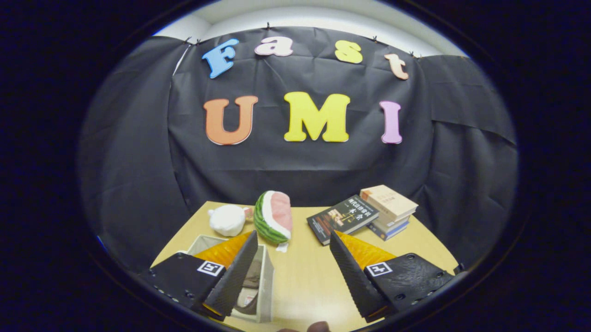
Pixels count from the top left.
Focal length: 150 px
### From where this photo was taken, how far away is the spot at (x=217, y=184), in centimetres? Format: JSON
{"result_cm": 79.0}

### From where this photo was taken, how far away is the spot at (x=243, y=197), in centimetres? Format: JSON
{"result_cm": 82.4}

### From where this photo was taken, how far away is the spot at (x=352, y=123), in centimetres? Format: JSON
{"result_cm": 75.1}

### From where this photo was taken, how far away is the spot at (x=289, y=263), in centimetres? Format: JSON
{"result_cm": 38.9}

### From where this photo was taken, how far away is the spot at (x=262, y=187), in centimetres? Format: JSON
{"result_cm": 81.3}

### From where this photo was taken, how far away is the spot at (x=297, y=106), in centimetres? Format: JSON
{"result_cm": 71.2}

